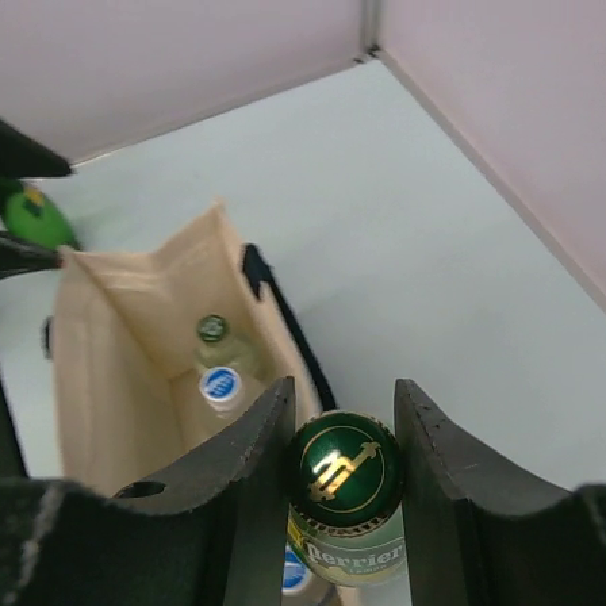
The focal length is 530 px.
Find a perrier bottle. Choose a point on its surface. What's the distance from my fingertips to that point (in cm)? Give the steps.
Where the fingertips would meet: at (346, 388), depth ~ 14.9 cm
Perrier bottle: at (346, 533), depth ~ 11.6 cm
Forward = object depth - fingertip depth = 11.6 - 14.9 = -3.3 cm
Right of the fingertips ~ 0.0 cm
Down from the fingertips ~ 2.8 cm
Straight-line distance = sqrt(forward**2 + right**2 + down**2) = sqrt((-3.3)**2 + 0.0**2 + 2.8**2) = 4.3 cm
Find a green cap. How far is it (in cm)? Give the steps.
Location: (346, 479)
Opposite edges: (346, 411), (346, 534)
Size in pixels = 534 - 411 = 123 px
Real size ~ 2.7 cm
Depth = focal length * real size / size in pixels = 530 * 2.7 / 123 = 11.6 cm
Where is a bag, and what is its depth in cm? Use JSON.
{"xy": [133, 413], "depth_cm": 46.8}
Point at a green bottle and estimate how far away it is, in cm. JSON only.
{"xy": [30, 215], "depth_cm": 61.7}
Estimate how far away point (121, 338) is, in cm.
47.6
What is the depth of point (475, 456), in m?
0.09
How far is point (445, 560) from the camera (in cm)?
6.9
